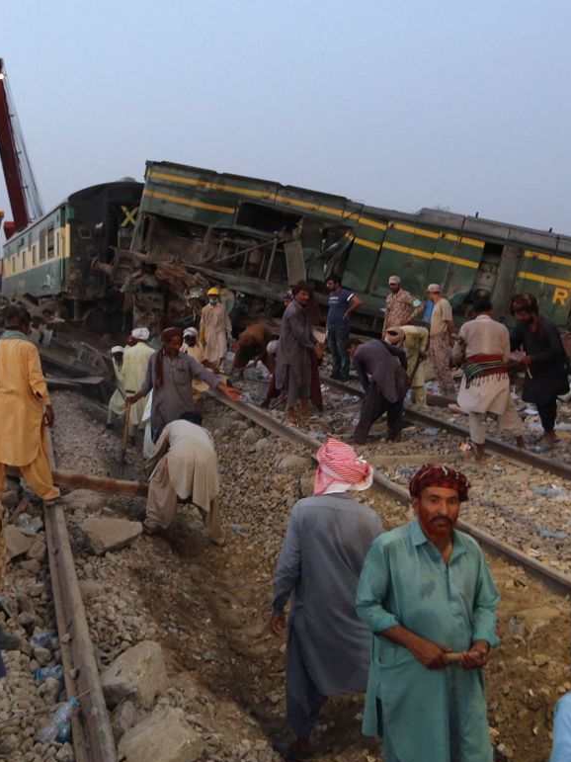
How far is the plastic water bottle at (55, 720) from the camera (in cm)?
347.3
